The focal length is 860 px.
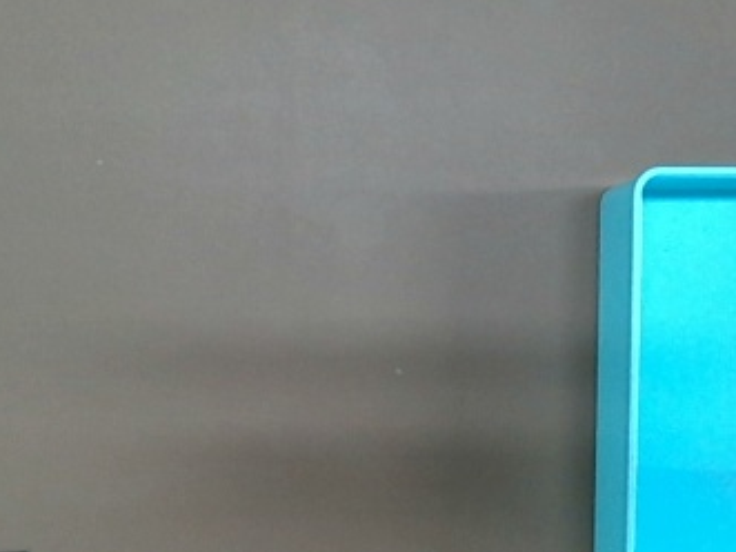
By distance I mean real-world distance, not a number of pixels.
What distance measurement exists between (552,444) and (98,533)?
315 mm

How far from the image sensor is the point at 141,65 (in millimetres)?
561

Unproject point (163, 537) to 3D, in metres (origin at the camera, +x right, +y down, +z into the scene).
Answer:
(-0.140, 0.179, 0.587)

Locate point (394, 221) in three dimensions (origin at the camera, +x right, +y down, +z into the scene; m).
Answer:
(0.017, -0.036, 0.571)

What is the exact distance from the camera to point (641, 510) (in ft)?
1.917

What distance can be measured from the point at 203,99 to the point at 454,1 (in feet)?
0.578

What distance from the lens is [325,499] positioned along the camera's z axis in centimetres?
58.5

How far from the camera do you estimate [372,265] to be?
573 mm

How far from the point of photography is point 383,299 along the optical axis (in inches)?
22.63

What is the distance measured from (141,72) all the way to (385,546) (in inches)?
14.08

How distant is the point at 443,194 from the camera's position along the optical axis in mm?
570

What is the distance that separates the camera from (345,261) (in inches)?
22.54

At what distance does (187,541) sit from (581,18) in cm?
43.8

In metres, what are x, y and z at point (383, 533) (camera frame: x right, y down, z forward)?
(0.010, 0.175, 0.587)

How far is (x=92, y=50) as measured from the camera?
56.0cm

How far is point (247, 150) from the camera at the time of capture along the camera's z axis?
0.566 m

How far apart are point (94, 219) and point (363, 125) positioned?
18.9 centimetres

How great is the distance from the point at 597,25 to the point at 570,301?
18.1 centimetres
